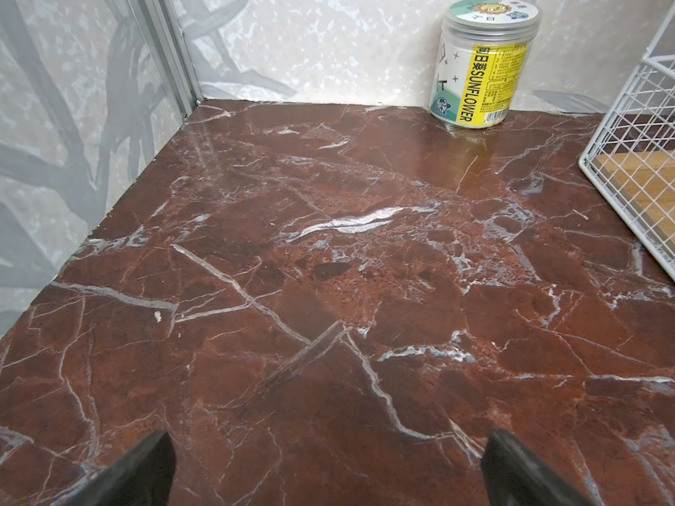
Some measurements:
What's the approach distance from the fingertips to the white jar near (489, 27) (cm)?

26.3 cm

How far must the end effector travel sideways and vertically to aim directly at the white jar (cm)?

right 13.9 cm, up 13.8 cm

